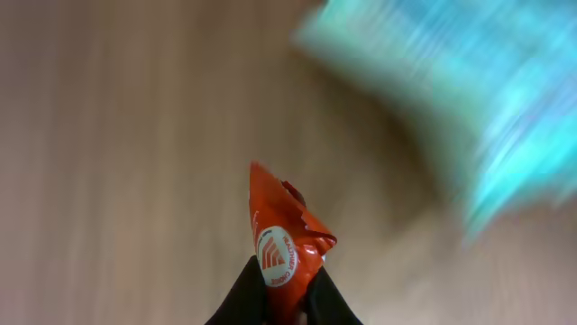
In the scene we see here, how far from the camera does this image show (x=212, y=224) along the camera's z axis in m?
0.17

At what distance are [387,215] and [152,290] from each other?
14.3 centimetres

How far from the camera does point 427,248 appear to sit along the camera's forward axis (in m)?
0.13

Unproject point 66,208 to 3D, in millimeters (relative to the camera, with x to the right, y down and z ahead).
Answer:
(-156, 34, 206)

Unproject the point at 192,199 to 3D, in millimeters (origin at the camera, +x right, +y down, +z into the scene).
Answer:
(-56, 22, 175)

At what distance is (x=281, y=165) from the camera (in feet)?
0.52

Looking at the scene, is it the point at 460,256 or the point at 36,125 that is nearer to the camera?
the point at 460,256

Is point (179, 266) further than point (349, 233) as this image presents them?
Yes

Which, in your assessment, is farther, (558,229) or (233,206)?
(233,206)

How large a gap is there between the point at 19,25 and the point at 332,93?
28.7cm

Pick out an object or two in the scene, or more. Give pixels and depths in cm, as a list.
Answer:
- small red packet (281, 243): 7.9 cm

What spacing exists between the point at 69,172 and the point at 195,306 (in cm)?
13.6

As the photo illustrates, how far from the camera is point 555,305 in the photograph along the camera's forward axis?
0.12m

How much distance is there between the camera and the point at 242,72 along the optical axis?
0.18 metres

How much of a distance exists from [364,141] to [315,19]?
0.244ft

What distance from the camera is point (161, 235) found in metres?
0.18

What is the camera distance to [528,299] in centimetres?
11.8

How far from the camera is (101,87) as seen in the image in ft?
0.69
